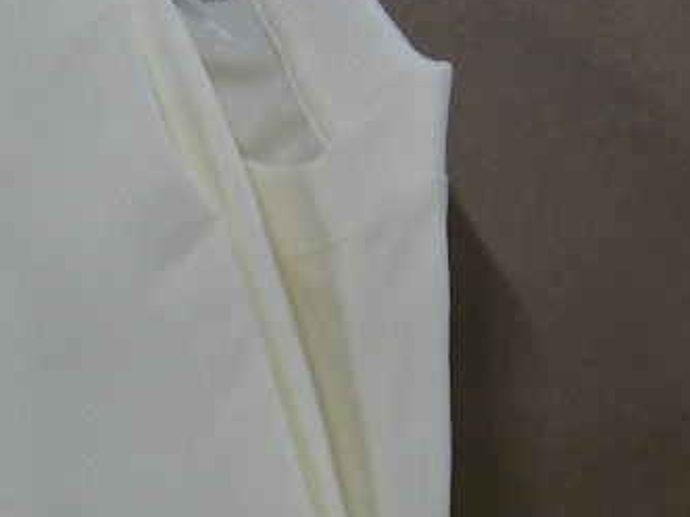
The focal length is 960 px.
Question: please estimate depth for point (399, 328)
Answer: Its depth is about 0.201m.

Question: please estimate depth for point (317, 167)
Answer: Its depth is about 0.225m.

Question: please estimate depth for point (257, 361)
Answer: Its depth is about 0.215m.

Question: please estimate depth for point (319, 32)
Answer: Its depth is about 0.237m.

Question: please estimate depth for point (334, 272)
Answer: Its depth is about 0.212m.

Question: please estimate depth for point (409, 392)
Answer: Its depth is about 0.195m.

